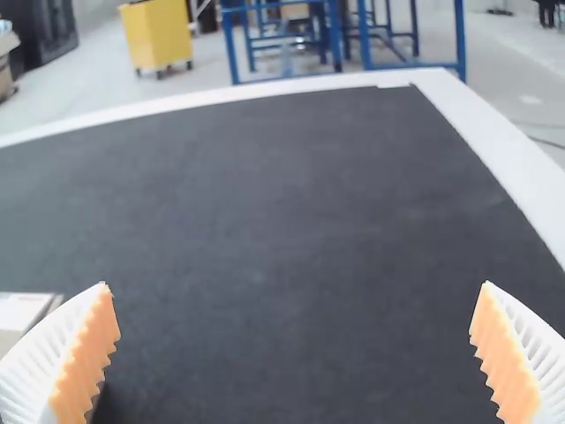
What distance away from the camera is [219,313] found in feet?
1.33

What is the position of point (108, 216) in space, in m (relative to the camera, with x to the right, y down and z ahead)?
(-0.231, -0.007, 0.584)

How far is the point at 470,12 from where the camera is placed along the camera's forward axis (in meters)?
6.90

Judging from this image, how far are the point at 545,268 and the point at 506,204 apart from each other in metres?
0.12

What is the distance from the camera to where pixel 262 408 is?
313 mm

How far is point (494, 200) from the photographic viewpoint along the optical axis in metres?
0.51

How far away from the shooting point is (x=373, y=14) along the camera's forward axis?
4685 mm

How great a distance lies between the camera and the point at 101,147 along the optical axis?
0.83m

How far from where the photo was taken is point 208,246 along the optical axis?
500mm

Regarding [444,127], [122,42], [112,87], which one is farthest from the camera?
[122,42]

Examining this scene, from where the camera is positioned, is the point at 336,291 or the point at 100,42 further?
the point at 100,42

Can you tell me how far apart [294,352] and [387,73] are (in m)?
0.82

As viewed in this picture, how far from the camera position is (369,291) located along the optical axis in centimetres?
40.8

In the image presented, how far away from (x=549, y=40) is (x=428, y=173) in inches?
240.36

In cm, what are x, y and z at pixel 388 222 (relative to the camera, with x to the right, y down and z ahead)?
(10.3, -0.1, 49.9)

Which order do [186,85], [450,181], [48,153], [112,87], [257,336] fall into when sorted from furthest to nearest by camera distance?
[112,87]
[186,85]
[48,153]
[450,181]
[257,336]

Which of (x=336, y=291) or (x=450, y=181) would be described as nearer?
(x=336, y=291)

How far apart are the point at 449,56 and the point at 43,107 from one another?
162.13 inches

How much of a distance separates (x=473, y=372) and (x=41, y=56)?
7.62 m

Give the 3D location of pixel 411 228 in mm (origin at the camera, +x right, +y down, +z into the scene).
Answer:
(125, 6, 484)

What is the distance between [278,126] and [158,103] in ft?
1.28

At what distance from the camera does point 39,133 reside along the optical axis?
101.7cm

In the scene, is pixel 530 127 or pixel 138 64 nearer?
pixel 530 127
